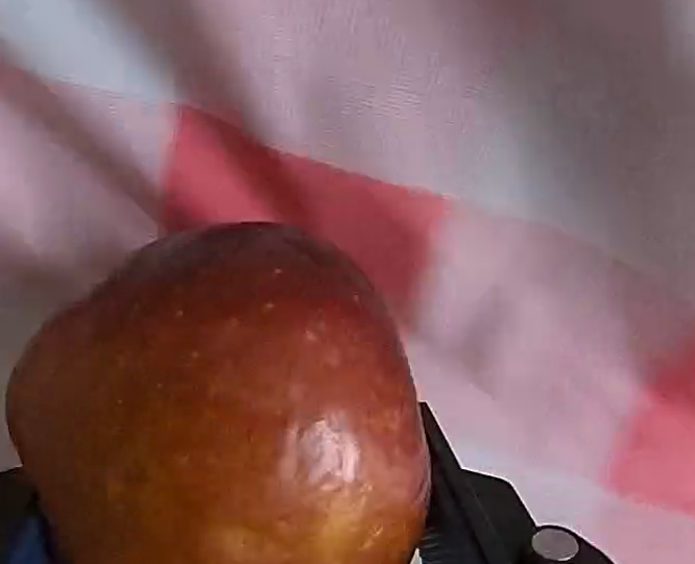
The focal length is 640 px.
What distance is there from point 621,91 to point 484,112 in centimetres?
2.3

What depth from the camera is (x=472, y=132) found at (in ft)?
0.334

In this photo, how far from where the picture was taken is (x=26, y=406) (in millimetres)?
84

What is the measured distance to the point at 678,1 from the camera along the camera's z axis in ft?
0.236

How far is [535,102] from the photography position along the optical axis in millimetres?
93

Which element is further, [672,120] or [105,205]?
[105,205]

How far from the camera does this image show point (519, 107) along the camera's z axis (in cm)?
9.5

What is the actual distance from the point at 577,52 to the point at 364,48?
3.3 centimetres

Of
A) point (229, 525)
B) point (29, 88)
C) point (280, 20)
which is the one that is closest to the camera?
point (229, 525)

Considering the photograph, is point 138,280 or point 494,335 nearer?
point 138,280

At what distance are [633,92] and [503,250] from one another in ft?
0.134

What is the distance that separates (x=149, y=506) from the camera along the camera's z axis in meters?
0.073

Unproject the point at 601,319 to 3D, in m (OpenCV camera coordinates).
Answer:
(0.051, 0.008, 0.121)

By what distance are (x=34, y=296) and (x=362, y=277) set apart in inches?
3.33

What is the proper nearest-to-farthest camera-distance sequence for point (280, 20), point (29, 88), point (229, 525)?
point (229, 525)
point (280, 20)
point (29, 88)

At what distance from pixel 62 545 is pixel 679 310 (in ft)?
0.369

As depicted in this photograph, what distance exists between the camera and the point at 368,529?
0.080 m

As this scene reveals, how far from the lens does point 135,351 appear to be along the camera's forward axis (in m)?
0.077

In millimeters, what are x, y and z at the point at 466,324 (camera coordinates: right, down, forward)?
(24, 9, 130)

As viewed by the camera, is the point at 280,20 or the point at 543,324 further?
the point at 543,324

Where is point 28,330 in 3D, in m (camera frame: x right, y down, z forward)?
(-0.074, 0.012, 0.137)

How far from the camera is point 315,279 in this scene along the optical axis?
0.086 metres

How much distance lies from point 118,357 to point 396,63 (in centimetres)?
6.0
